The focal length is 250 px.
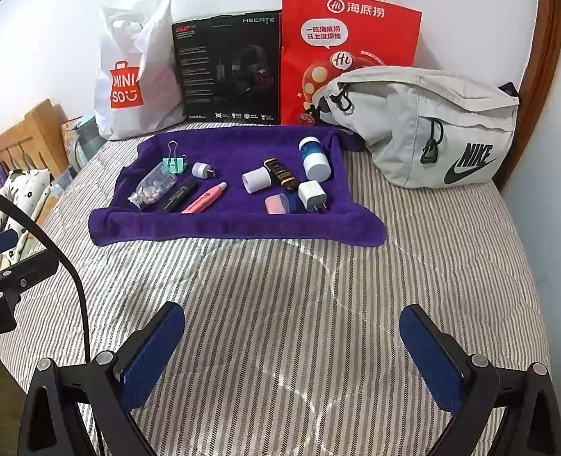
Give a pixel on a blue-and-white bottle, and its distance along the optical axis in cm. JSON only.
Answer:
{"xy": [313, 157], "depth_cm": 34.5}

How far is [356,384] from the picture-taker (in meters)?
0.194

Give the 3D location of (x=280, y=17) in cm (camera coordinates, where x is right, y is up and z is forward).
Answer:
(-0.5, 35.1, 31.3)

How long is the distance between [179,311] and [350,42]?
420 millimetres

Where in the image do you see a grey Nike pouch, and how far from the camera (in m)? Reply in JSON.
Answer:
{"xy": [430, 125], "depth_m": 0.274}

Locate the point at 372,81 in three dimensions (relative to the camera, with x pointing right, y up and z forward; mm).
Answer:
(122, 199, 283)

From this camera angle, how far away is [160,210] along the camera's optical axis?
319mm

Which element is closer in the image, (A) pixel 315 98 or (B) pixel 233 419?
(B) pixel 233 419

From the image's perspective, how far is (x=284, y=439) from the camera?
0.537ft

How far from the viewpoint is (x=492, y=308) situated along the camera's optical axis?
22.6cm

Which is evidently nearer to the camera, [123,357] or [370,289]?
[123,357]

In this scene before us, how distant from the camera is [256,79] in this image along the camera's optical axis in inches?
16.12

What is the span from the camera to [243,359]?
214 mm

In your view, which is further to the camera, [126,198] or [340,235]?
[126,198]

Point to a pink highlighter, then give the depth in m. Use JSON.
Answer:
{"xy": [205, 197], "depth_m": 0.330}

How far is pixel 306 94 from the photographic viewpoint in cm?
39.8

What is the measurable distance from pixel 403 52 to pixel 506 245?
363mm

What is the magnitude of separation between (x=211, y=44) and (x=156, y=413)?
21.53 inches

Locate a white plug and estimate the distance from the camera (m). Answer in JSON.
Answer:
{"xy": [313, 195], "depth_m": 0.309}

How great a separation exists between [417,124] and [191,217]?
311 mm

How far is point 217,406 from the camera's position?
0.183 metres

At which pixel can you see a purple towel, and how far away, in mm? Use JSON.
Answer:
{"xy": [229, 227], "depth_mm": 290}
